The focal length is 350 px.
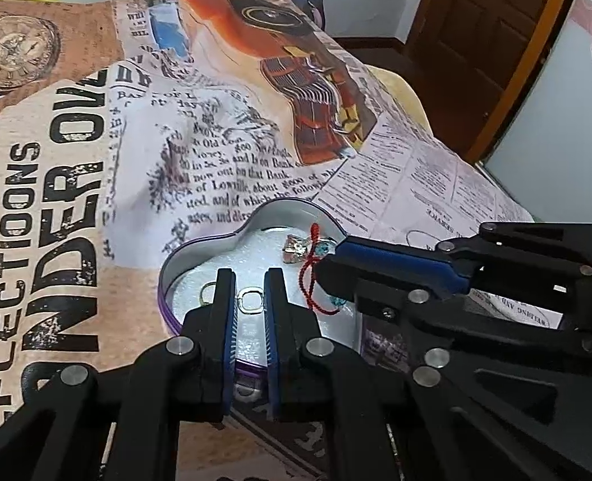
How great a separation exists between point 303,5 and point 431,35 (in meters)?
0.98

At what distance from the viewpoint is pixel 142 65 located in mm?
289

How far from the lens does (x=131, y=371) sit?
6.9cm

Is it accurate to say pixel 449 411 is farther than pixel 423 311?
No

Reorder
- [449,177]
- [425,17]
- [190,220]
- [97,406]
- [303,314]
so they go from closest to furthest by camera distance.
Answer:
[97,406] → [303,314] → [190,220] → [449,177] → [425,17]

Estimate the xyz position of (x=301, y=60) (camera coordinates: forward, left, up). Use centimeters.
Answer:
(42.1, -1.2, 24.0)

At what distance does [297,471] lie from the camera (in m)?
0.14

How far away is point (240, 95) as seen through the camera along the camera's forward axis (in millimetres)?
277

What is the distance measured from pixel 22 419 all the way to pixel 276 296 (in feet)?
0.26

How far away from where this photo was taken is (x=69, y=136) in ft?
0.62

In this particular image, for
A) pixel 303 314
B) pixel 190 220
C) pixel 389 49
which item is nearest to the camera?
pixel 303 314

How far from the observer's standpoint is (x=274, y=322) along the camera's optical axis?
9.3 centimetres

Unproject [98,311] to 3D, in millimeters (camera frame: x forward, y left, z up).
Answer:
(146, 94, -38)

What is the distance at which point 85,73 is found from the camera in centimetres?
30.9

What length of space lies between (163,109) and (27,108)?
0.358ft

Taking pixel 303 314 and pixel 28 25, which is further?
pixel 28 25

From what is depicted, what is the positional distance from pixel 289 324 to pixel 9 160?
0.21m

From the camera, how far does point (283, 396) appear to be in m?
0.07

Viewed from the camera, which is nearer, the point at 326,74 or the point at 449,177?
the point at 449,177

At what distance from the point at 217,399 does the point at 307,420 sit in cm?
2.2

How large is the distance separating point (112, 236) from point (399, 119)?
313 millimetres

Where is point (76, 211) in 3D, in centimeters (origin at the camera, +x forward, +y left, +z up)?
(16.5, 12.2, 1.3)

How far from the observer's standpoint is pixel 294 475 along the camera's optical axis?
0.440 feet
